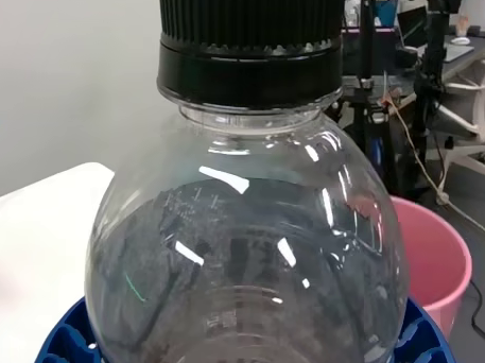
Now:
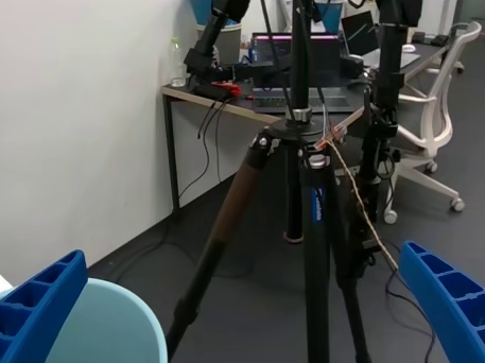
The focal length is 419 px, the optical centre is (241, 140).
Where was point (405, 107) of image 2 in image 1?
[458, 97]
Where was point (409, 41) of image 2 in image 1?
[463, 34]
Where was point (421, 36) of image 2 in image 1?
[476, 30]
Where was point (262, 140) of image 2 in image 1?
[335, 104]
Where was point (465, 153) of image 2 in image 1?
out of view
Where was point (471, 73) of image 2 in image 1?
out of view
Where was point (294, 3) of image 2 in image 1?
out of view
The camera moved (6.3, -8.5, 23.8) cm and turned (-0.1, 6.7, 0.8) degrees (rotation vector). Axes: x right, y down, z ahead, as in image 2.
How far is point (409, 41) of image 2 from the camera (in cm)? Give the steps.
Same point in image 1: (463, 34)
Lens distortion: small
With the camera's turn undone = (463, 34) rotated by (0.1, -6.7, -0.8) degrees = (402, 36)
Disparity in x = 402 - 409 = -7 px, too small to triangulate
Depth: about 245.6 cm
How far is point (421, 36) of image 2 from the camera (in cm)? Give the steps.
Same point in image 1: (476, 30)
Lens distortion: small
With the camera's turn undone = (476, 30) rotated by (0.1, -6.7, -0.8) degrees = (414, 33)
Disparity in x = 414 - 421 = -7 px, too small to triangulate
Depth: about 254.5 cm
